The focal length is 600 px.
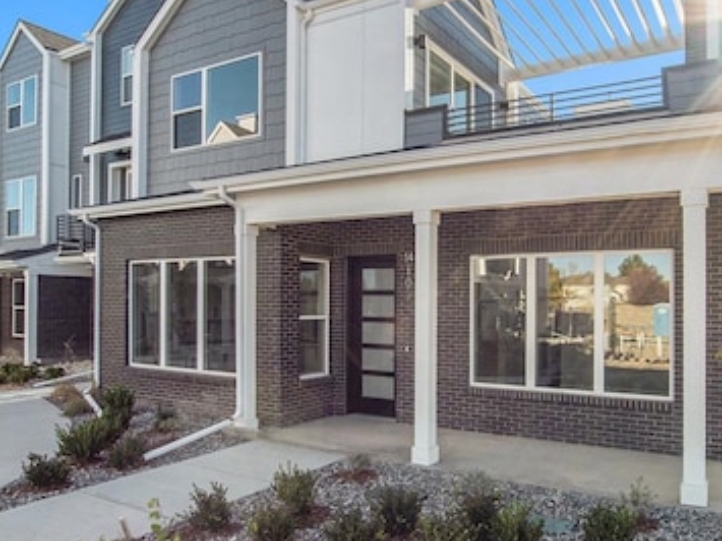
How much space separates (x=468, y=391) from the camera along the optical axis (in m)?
8.66

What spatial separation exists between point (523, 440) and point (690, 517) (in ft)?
10.2

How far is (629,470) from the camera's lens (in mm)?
6463

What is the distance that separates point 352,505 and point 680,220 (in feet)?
16.8

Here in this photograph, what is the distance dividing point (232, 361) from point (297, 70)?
4.98 meters

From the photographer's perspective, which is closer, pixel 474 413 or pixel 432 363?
pixel 432 363

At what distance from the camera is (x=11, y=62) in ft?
72.2

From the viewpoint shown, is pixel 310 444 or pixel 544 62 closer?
pixel 310 444

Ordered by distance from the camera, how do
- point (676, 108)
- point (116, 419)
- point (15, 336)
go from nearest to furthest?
1. point (676, 108)
2. point (116, 419)
3. point (15, 336)

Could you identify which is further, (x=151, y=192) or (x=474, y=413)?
(x=151, y=192)

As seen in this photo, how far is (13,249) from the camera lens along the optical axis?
70.7ft

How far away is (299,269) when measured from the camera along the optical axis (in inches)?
376

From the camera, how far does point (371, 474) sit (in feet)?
21.9

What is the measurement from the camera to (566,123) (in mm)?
7261

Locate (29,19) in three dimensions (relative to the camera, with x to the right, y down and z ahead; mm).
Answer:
(-10643, -8202, 21730)

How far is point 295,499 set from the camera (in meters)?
5.38

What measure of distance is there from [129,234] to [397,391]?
19.2ft

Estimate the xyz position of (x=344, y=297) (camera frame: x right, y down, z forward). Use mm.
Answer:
(-219, 451, 9903)

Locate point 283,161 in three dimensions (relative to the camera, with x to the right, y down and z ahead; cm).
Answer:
(-126, -185, 1061)

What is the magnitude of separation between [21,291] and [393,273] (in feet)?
51.6

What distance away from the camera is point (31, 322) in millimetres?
18718

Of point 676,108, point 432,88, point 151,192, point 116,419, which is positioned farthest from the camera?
point 151,192

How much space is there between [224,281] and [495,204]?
533 centimetres
